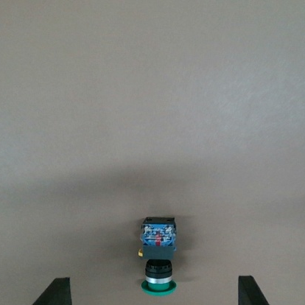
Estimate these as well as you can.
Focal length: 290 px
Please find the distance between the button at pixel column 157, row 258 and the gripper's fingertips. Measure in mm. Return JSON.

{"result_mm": 134}

